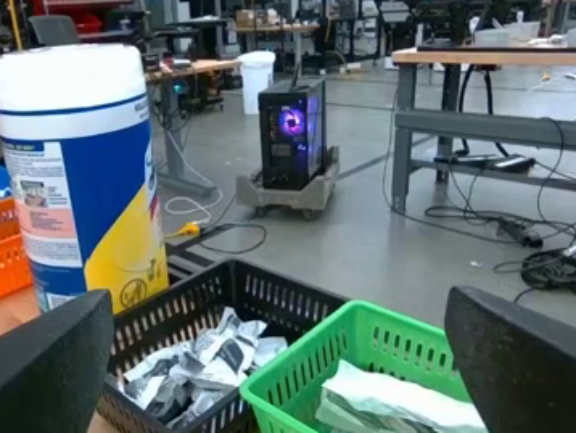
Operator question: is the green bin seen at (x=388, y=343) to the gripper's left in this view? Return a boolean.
False
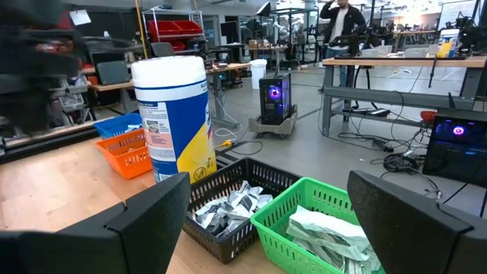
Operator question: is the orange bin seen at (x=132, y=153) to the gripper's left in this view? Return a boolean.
True
